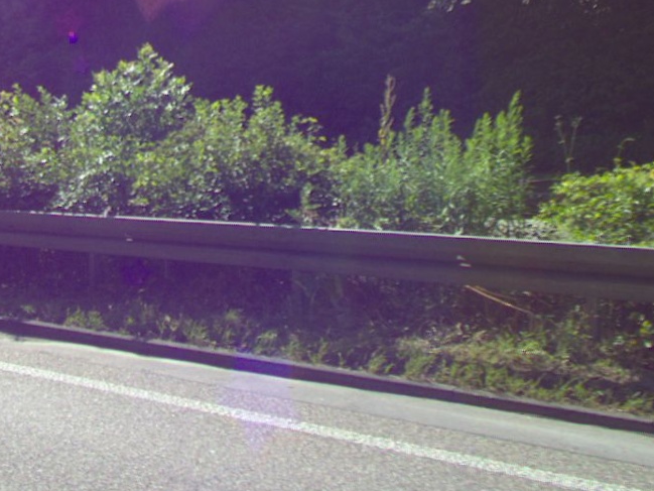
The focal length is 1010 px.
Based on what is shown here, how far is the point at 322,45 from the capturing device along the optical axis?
89.8 feet

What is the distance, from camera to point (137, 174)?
28.0 ft

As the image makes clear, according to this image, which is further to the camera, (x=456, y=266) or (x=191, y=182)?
(x=191, y=182)

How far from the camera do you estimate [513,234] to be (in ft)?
24.8

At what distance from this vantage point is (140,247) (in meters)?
7.68

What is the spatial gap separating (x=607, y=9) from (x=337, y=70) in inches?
244

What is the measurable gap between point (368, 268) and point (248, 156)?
5.06ft

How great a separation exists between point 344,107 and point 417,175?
725 inches

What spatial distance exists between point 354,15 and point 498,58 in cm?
401

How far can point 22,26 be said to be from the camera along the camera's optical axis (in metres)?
29.8

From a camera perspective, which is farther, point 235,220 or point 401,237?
point 235,220

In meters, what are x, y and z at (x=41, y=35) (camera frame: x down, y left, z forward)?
(-6.50, 9.06, 31.09)

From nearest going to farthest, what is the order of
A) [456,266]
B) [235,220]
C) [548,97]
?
1. [456,266]
2. [235,220]
3. [548,97]

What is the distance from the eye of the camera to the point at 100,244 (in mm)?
7908

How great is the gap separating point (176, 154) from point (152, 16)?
2310cm

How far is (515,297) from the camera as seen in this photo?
7046mm

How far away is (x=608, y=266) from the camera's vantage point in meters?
6.17

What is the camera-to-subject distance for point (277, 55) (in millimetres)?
27200

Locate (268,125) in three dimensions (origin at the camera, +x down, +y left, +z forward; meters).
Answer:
(-0.90, 0.45, 7.88)

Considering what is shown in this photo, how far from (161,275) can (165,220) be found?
1.14 m

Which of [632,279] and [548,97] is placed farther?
[548,97]

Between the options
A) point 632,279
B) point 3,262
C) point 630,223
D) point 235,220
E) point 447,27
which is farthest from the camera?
point 447,27

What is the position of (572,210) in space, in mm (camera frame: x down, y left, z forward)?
(-252, -1608, 7409)
